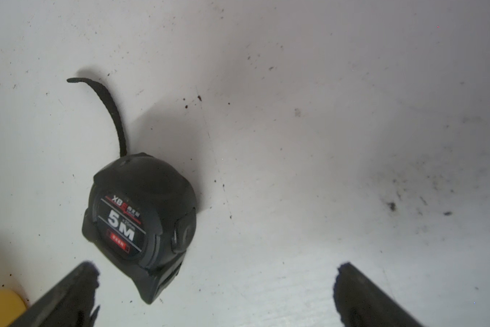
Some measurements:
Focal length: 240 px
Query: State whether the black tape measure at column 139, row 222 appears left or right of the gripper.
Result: left
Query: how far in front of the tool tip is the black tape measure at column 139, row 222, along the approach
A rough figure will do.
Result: 0.04 meters
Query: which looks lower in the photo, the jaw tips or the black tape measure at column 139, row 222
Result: the jaw tips
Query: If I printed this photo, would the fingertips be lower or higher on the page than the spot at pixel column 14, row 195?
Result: lower
